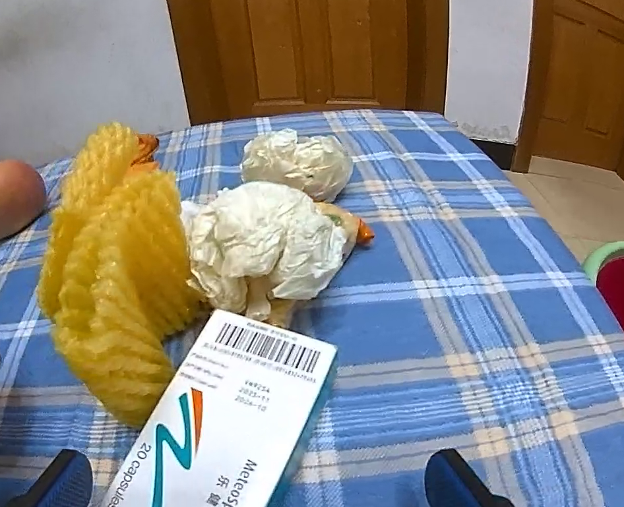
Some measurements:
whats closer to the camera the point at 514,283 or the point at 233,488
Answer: point at 233,488
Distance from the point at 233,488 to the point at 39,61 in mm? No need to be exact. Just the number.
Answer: 1761
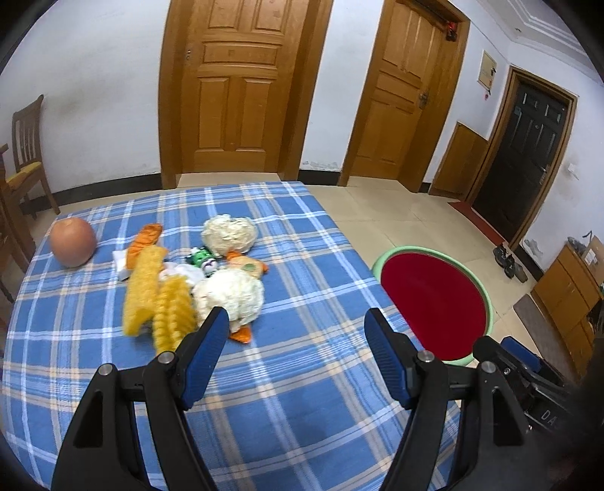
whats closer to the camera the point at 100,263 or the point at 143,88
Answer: point at 100,263
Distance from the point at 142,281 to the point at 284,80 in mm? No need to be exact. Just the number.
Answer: 1697
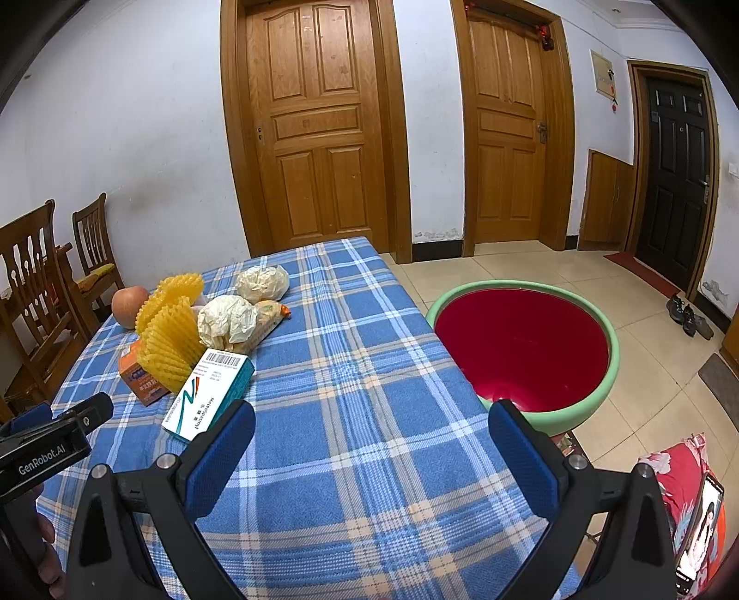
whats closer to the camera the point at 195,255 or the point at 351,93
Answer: point at 351,93
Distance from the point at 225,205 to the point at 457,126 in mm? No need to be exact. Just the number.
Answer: 1421
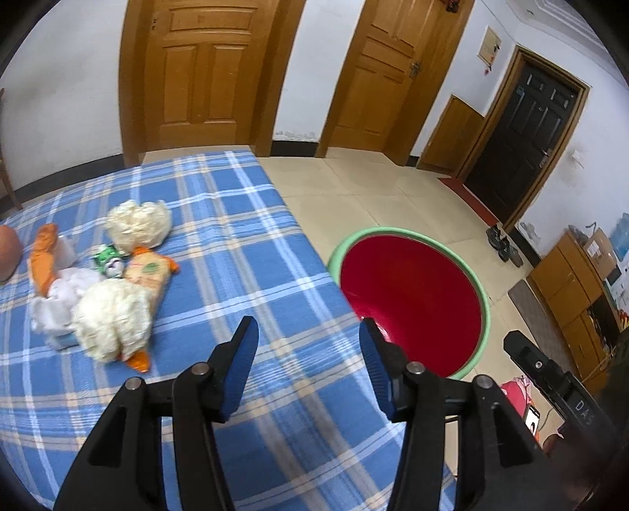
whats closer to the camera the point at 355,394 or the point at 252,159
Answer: point at 355,394
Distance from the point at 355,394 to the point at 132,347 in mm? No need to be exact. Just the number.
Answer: 165
